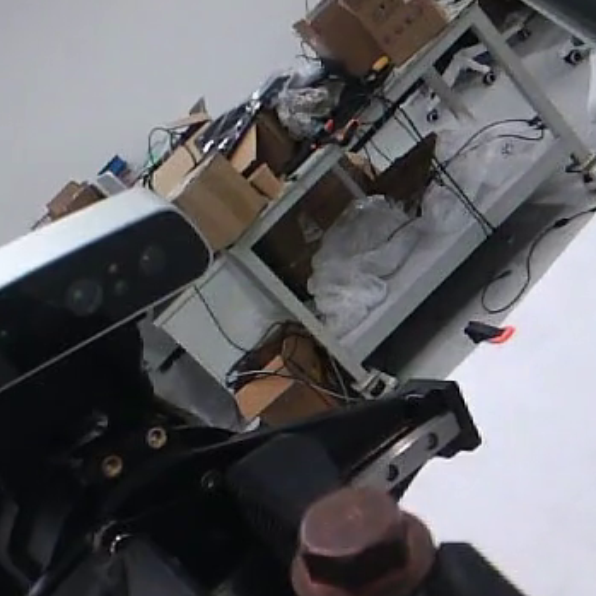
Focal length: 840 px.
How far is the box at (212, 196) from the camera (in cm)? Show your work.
Physical size ≈ 19.3 cm
Endpoints: (189, 173), (245, 229)
Size in pixels = sqrt((245 - 189)^2 + (229 - 173)^2) = 79 px
Depth = focal length * physical size / size in pixels = 840 * 19.3 / 79 = 205.2 cm
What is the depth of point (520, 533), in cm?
53.7
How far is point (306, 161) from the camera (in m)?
2.111
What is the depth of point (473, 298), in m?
2.194
